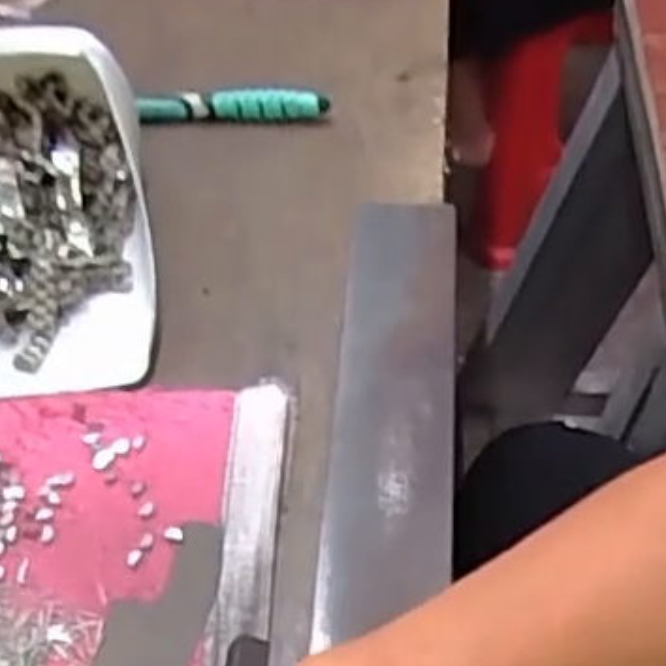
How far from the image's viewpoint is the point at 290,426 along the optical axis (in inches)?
18.58

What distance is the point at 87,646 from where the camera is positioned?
0.403m

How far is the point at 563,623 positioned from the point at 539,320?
2.285 ft

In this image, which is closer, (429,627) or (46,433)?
(429,627)

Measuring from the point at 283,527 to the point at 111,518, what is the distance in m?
0.066

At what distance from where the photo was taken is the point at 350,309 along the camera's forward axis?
504mm

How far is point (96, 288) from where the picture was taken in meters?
0.525

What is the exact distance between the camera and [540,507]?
0.686 metres

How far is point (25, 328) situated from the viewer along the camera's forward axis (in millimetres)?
507

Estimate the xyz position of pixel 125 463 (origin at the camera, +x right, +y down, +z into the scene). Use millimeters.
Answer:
(-82, 52, 455)

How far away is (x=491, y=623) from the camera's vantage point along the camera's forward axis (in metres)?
0.333

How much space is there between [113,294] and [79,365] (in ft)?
0.144

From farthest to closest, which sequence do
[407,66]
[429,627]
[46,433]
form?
[407,66]
[46,433]
[429,627]

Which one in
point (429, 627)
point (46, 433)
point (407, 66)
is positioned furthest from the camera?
point (407, 66)

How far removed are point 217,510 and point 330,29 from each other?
0.339m

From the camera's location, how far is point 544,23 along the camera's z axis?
1.328m

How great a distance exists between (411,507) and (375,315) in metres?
0.094

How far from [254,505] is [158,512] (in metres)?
0.037

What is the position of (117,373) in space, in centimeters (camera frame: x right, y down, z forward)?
(-9.3, 1.8, 49.7)

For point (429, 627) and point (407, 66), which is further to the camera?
point (407, 66)

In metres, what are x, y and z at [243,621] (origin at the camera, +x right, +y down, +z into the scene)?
(-0.032, 0.102, 0.408)

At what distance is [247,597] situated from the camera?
41.4cm
